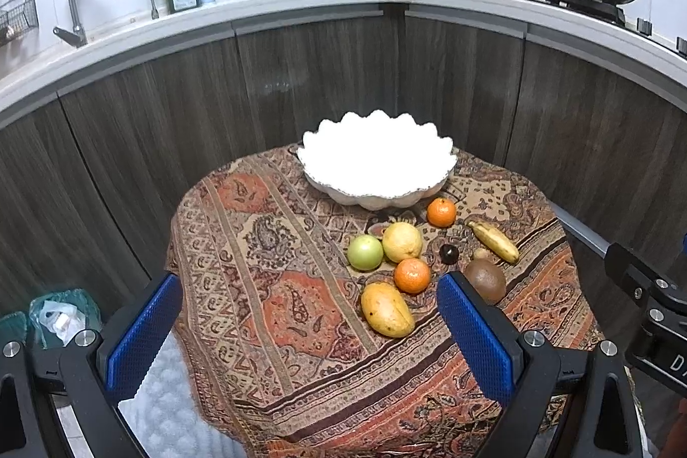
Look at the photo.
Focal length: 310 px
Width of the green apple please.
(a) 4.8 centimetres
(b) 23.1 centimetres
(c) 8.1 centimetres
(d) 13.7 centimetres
(a)
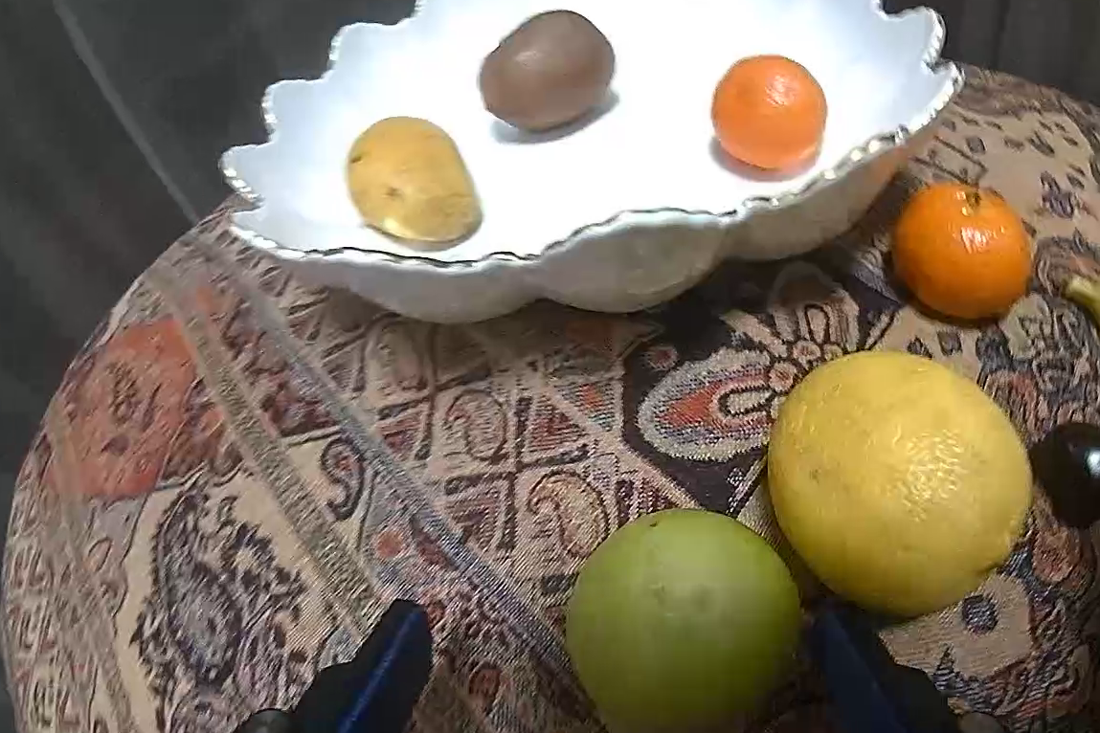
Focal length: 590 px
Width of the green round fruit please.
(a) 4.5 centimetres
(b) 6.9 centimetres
(a)
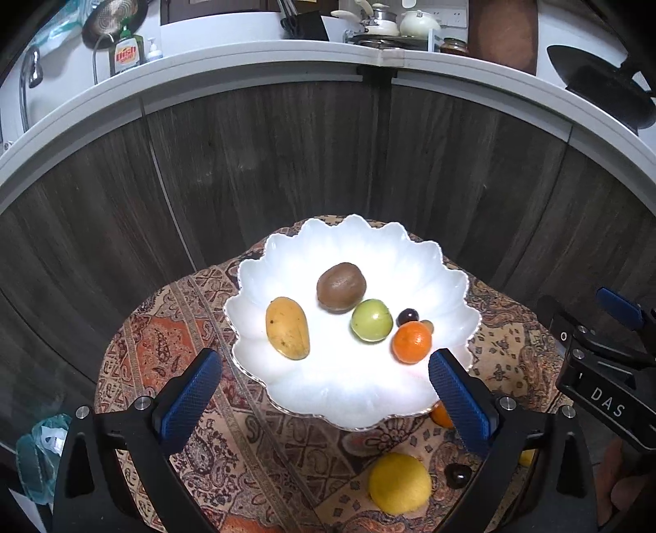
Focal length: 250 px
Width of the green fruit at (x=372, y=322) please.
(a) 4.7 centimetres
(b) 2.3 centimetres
(a)
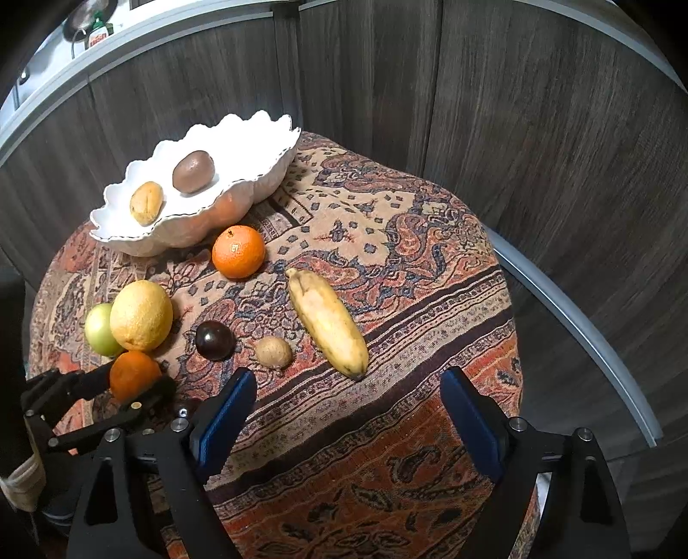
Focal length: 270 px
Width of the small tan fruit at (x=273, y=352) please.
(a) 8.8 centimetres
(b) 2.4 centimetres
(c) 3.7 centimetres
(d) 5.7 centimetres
(b)
